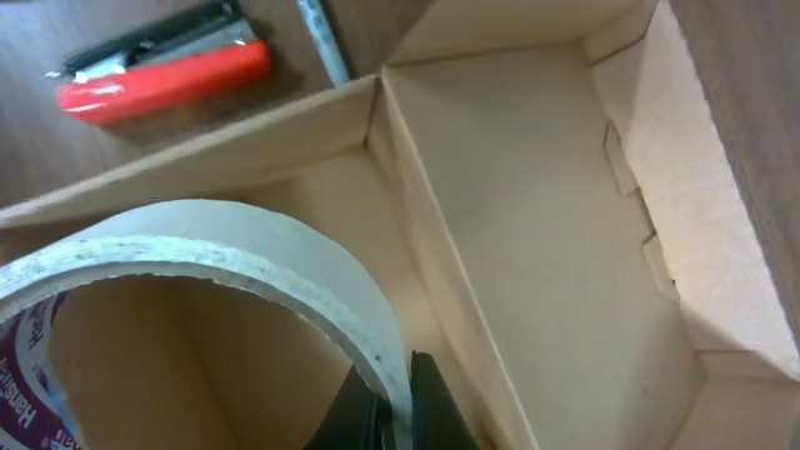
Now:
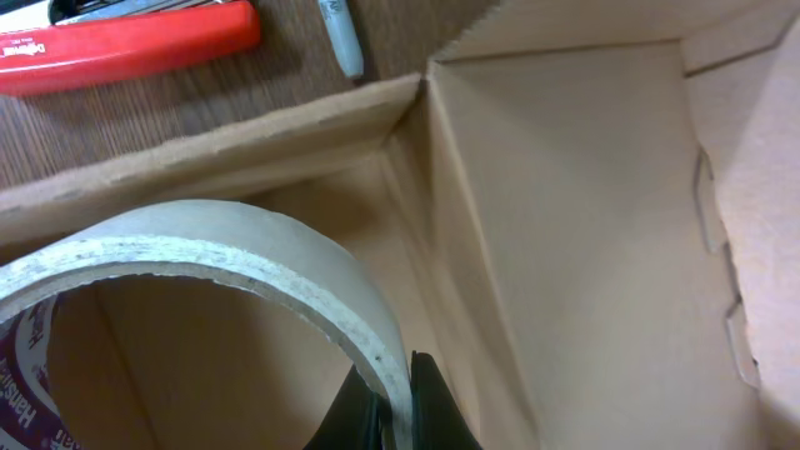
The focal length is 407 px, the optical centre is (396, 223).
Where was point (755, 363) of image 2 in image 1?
[673, 281]
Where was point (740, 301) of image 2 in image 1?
[655, 234]
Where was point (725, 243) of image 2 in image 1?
[636, 187]
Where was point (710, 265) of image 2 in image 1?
[624, 206]
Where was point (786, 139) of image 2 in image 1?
[661, 104]
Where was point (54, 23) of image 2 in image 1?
[125, 69]
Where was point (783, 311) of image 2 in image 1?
[684, 237]
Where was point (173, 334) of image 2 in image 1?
[218, 296]
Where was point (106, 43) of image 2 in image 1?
[162, 80]
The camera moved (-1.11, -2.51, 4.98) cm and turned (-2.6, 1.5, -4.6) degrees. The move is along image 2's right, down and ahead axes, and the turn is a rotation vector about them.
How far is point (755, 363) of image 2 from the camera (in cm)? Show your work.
Same point in image 1: (673, 281)
Lens distortion: small
Corrected for the turn = (673, 281) rotated by (2.6, -1.5, 4.6) degrees = (651, 282)
Disparity in x = 651 - 755 = -104 px
Pixels from centre = 651 - 396 = 255 px
Depth = (focal length × move right - pixels from centre × move ahead) / disparity = (407 × (-1.11) - 255 × 4.98) / (-104) = (-451.77 - 1269.9) / (-104) = -1721.67 / (-104) = 16.6 cm
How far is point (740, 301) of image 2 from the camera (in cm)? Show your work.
Same point in image 1: (655, 234)
Lens distortion: small
Corrected for the turn = (655, 234) rotated by (2.6, -1.5, 4.6) degrees = (639, 235)
Disparity in x = 639 - 740 = -101 px
Pixels from centre = 639 - 396 = 243 px
Depth = (focal length × move right - pixels from centre × move ahead) / disparity = (407 × (-1.11) - 243 × 4.98) / (-101) = (-451.77 - 1210.14) / (-101) = -1661.91 / (-101) = 16.5 cm
